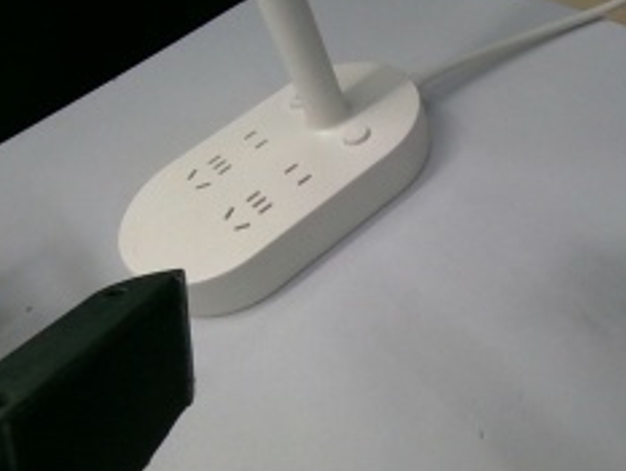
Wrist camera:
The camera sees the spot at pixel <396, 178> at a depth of 307 mm.
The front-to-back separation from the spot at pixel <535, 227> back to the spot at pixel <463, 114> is 70 mm.
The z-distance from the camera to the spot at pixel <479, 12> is 400 mm.
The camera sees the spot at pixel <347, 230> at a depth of 305 mm.
